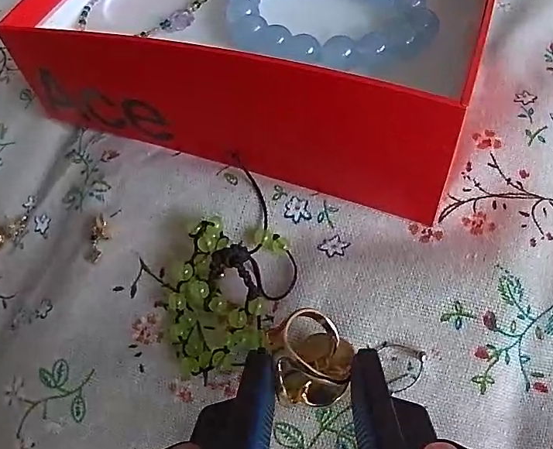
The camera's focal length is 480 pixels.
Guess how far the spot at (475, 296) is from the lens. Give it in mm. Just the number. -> 136
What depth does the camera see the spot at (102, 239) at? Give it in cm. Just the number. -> 16.4
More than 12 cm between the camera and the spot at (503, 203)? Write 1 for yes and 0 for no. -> 1
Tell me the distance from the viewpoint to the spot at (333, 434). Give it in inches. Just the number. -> 4.8
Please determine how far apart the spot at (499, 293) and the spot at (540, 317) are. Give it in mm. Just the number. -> 16
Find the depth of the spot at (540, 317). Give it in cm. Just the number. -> 13.1
